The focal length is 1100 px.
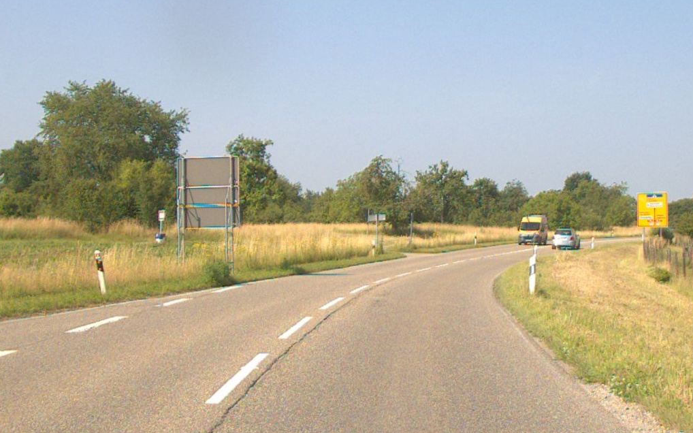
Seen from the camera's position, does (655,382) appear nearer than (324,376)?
Yes

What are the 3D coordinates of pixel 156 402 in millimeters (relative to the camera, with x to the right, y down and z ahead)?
(-1685, 1576, 9872)

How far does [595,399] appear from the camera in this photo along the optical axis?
33.1 feet

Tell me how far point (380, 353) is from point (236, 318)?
18.4ft

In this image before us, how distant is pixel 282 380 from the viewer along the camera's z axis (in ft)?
37.4

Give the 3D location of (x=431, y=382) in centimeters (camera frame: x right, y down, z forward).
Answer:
(88, 162, 1122)

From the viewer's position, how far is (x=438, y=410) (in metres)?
9.50

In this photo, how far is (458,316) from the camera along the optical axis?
19.9 m

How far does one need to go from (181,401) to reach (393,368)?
3.20m

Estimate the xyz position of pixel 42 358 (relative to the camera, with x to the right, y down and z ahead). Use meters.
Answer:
(-3.62, 1.62, 13.29)

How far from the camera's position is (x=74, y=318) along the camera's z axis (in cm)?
1978

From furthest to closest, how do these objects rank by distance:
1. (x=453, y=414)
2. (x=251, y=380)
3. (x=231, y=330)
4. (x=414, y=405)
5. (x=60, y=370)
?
(x=231, y=330) → (x=60, y=370) → (x=251, y=380) → (x=414, y=405) → (x=453, y=414)

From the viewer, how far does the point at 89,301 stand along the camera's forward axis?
2391cm

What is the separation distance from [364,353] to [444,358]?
1189 millimetres

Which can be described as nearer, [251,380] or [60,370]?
[251,380]

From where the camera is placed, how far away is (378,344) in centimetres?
1510

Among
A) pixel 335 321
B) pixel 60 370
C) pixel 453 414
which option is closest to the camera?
pixel 453 414

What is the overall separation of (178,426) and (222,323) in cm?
973

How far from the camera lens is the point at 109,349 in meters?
14.3

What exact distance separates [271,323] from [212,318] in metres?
1.26

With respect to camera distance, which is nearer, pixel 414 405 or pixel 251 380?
pixel 414 405

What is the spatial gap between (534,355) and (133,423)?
643 cm

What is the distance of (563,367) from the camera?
12.6 m
